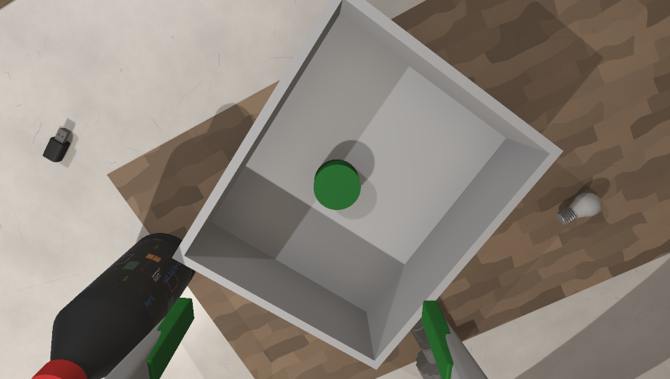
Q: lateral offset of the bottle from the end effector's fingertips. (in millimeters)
left 150

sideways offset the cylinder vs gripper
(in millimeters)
right 13

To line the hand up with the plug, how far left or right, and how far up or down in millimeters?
left 249, up 28

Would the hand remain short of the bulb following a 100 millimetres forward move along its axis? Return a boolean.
True

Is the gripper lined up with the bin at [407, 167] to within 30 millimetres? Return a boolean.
False

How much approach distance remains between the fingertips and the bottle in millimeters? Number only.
107

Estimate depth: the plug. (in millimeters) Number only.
353

